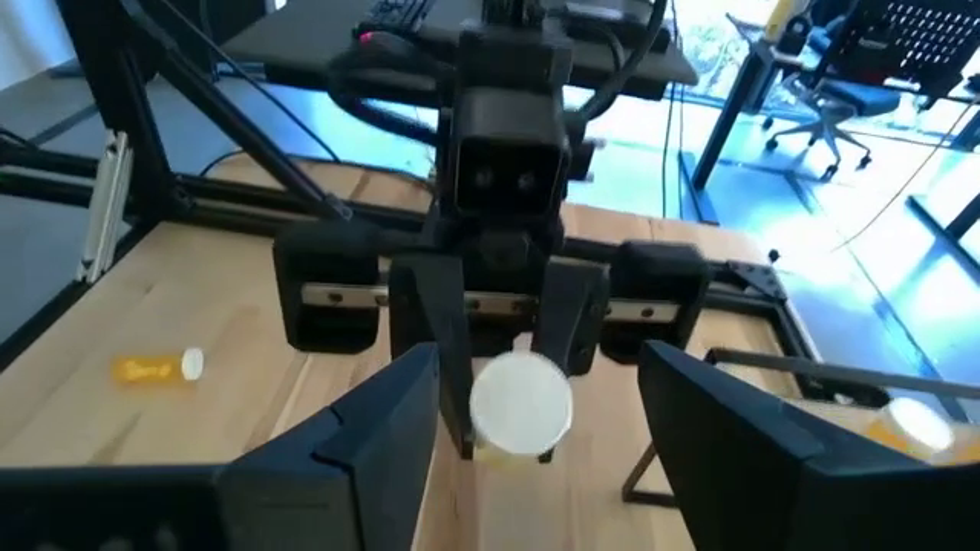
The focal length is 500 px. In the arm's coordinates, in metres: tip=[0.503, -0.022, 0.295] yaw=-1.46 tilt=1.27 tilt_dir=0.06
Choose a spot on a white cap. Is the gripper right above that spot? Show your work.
White cap: pixel (522, 389)
Spot straight below the gripper: (518, 454)
Offset right in the picture ≈ 0.001 m
Offset up in the picture ≈ 0.017 m
Picture right, in the arm's axes = (cos(yaw), sin(yaw)) = (cos(-1.46), sin(-1.46)) = (0.111, -0.994)
Picture up, in the arm's axes = (-sin(yaw), cos(yaw)) = (0.994, 0.111)
Move = offset right × picture right + offset up × picture up = 0.001 × (0.111, -0.994) + 0.017 × (0.994, 0.111) = (0.017, 0.001) m
New position = tip + move = (0.503, -0.022) + (0.017, 0.001) = (0.520, -0.021) m
Length of the move = √(0.017² + 0.001²) = 0.017 m
Lined up (within 0.02 m)? 0.017 < 0.02, so yes
